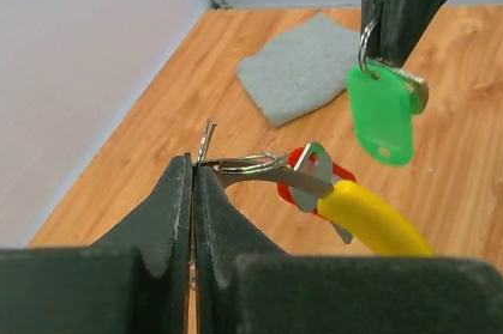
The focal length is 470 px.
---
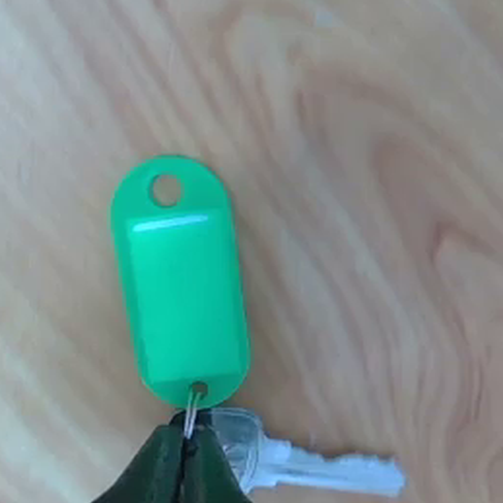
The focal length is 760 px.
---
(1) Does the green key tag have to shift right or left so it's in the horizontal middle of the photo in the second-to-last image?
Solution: left
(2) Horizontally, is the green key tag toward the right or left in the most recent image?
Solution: left
